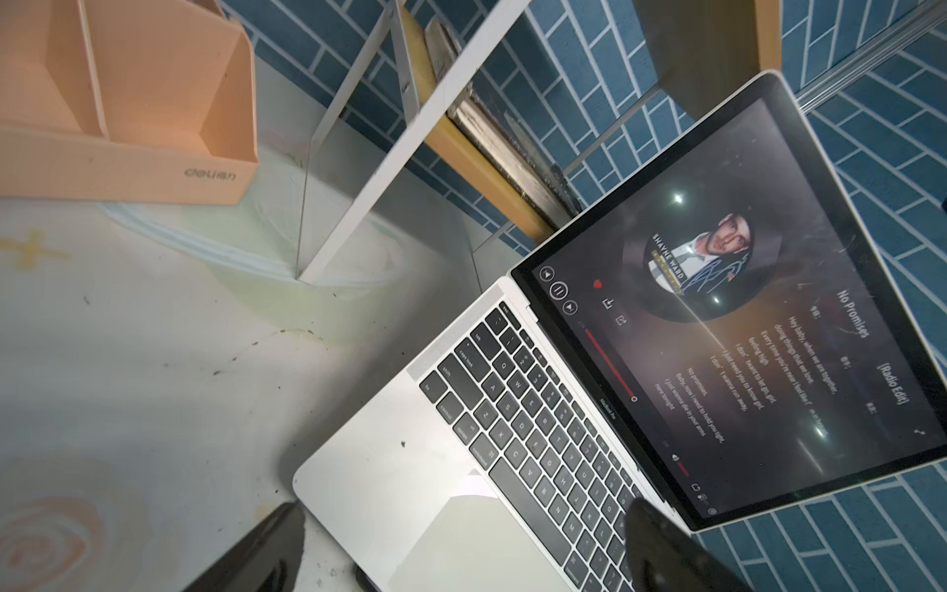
The Euclidean distance from the gripper fingertips to the laptop lid at [718, 305] is 0.260 m.
